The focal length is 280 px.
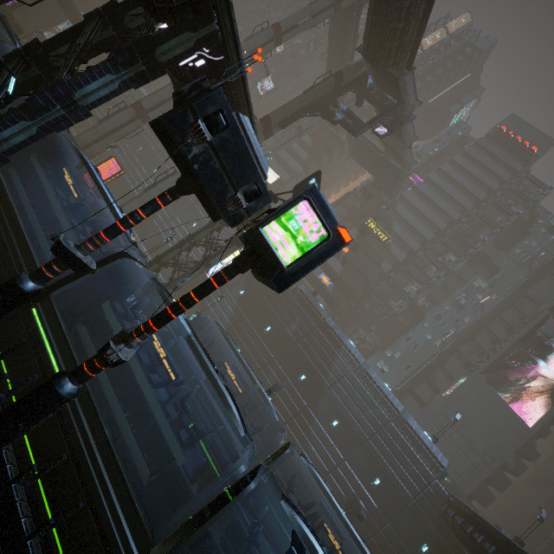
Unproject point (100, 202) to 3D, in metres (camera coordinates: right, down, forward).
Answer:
(-8.59, -3.61, 13.50)

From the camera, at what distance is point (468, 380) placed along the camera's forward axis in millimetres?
38625

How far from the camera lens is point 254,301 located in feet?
111

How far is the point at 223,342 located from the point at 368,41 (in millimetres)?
32203

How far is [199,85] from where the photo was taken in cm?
584

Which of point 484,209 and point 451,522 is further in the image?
point 484,209

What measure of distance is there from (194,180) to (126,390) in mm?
8712

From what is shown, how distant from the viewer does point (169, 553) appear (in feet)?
22.0

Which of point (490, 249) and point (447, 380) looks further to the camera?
point (490, 249)

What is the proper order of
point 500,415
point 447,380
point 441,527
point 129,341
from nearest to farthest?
point 129,341
point 441,527
point 500,415
point 447,380

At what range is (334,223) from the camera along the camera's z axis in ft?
14.8

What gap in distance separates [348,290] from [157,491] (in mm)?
37779

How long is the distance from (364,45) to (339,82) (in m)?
4.80

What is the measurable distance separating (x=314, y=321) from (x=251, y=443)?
20.0 meters

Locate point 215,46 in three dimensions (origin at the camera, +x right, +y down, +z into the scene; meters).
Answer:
(-2.46, -9.18, 11.02)

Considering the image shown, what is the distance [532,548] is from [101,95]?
76.8 meters

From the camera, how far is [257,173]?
253 inches

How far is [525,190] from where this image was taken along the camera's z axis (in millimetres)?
49281

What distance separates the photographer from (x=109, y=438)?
299 inches

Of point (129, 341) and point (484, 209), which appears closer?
point (129, 341)

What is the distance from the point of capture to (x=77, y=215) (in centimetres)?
1113

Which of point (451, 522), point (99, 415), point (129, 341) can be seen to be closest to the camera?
point (129, 341)

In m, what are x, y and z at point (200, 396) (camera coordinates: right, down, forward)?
(-3.96, 6.16, 14.33)
